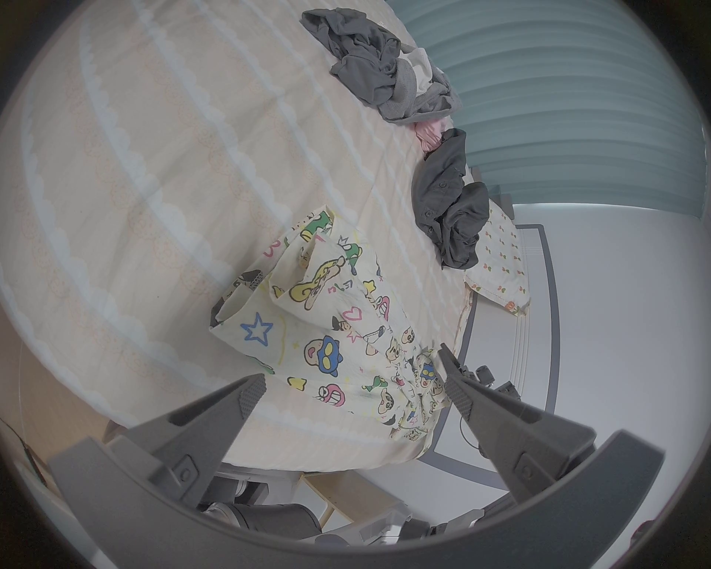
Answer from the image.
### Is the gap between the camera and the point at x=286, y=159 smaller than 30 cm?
Yep.

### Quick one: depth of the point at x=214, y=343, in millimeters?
132 mm.

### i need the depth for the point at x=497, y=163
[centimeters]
108.1 cm.

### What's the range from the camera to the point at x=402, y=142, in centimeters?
34.6 cm.

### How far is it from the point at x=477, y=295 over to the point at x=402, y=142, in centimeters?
90.2 cm.

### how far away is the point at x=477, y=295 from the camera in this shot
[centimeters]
94.5 cm.

